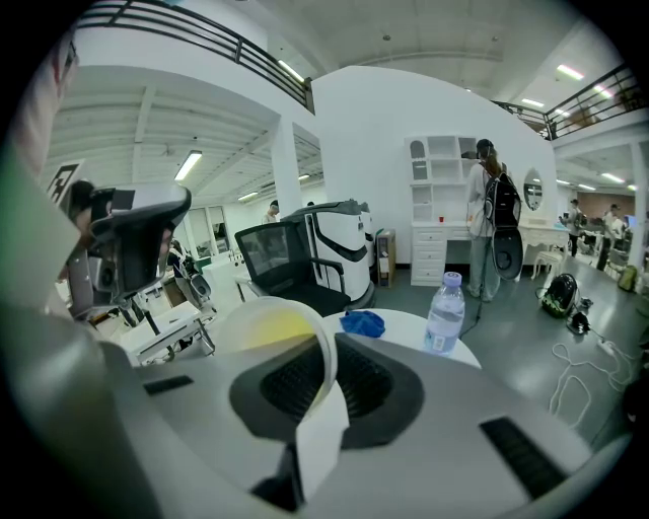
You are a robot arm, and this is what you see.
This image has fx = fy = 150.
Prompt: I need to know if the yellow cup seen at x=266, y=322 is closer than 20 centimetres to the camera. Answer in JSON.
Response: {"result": true}

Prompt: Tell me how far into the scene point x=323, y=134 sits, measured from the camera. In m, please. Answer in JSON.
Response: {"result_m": 2.150}

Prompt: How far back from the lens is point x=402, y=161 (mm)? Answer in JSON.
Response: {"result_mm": 1820}

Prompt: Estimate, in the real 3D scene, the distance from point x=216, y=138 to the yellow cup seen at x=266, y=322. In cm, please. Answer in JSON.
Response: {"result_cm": 318.3}

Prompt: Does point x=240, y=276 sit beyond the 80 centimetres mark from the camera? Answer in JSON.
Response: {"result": true}

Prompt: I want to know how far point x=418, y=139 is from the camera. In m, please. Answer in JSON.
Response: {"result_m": 1.489}

